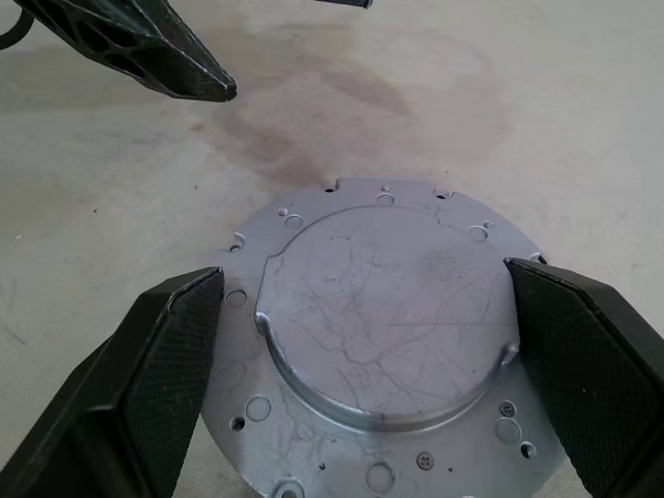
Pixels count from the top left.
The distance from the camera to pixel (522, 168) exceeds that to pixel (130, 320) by 3.9 inches.
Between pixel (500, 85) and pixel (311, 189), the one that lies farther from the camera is pixel (500, 85).
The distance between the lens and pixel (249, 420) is 3.2 inches.
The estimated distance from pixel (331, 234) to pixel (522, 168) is 4.2 inches.
